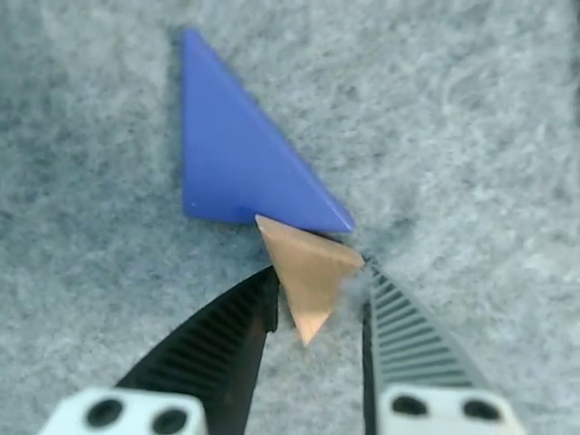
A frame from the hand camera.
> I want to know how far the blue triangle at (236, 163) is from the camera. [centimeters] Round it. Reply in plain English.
The distance from the camera to the blue triangle at (236, 163) is 11cm.
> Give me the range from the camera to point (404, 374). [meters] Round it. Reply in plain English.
The distance between the lens and point (404, 374) is 0.08m.
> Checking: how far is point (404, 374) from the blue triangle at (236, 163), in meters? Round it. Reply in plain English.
A string stretched from point (404, 374) to the blue triangle at (236, 163) would measure 0.07m.
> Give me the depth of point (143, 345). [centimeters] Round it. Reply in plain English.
Point (143, 345) lies at roughly 14cm from the camera.
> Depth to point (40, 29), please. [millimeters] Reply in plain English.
Point (40, 29) sits 106mm from the camera.
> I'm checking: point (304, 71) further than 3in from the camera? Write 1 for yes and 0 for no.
1
